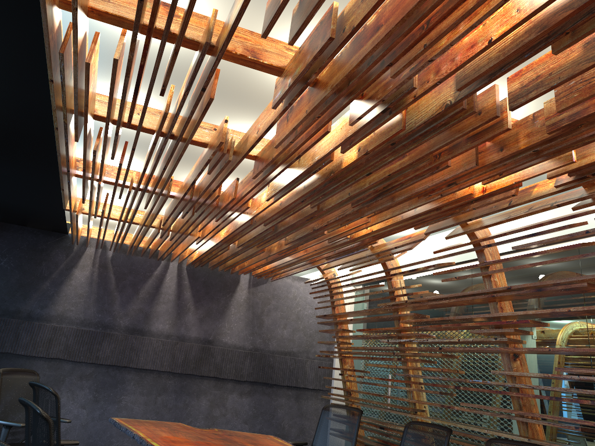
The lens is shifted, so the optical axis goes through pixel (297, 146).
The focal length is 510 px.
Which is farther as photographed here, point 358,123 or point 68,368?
point 68,368

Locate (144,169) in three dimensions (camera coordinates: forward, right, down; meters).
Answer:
(4.27, -1.28, 0.19)

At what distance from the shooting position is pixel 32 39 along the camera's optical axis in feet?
9.34

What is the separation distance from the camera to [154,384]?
25.4 ft

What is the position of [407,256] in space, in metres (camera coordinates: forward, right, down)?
(7.91, 1.71, 1.71)

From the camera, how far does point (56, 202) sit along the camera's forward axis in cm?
611

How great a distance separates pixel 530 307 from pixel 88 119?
193 inches

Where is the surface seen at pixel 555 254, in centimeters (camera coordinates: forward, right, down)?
(545, 276, 116)

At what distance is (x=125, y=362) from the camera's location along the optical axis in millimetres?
7687

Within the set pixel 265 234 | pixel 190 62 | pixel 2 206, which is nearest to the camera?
pixel 190 62

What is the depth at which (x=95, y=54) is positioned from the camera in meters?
2.91

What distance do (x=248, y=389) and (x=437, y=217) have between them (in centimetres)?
531

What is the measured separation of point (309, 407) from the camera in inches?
334

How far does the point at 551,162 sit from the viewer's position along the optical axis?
3.35 meters

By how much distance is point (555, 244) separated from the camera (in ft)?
18.0

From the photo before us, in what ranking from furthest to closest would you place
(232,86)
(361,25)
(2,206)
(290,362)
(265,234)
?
(290,362) → (2,206) → (265,234) → (232,86) → (361,25)

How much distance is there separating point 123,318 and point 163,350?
0.80 metres

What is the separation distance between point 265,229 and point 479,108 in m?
3.25

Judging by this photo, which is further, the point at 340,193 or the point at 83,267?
the point at 83,267

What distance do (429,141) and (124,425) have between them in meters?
4.28

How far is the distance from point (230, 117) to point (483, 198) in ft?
7.45

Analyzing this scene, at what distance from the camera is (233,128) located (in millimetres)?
4873

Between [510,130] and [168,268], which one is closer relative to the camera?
[510,130]
